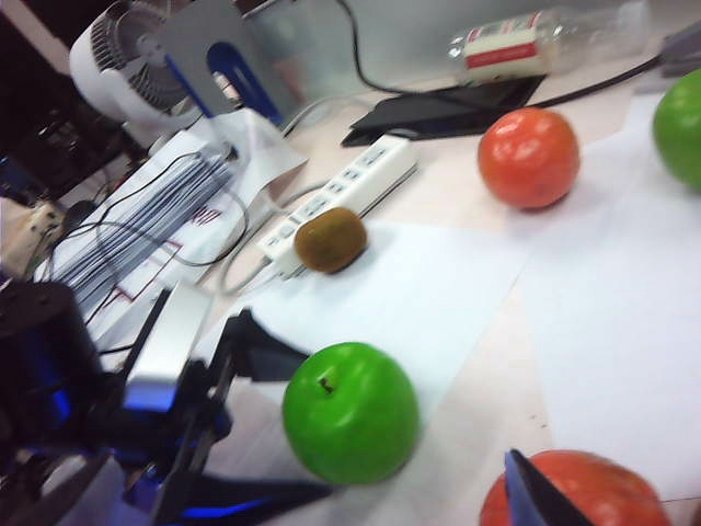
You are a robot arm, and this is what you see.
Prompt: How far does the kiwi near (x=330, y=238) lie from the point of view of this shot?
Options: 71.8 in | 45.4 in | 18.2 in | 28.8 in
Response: 18.2 in

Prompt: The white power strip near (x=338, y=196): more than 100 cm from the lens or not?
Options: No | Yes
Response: No

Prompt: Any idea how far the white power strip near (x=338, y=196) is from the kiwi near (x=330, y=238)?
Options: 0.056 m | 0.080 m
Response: 0.080 m

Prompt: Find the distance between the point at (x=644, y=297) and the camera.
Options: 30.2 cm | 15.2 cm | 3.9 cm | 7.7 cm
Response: 30.2 cm

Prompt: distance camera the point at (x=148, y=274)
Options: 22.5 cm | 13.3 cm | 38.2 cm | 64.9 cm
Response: 64.9 cm

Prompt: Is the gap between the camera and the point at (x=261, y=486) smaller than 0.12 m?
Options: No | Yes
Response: No

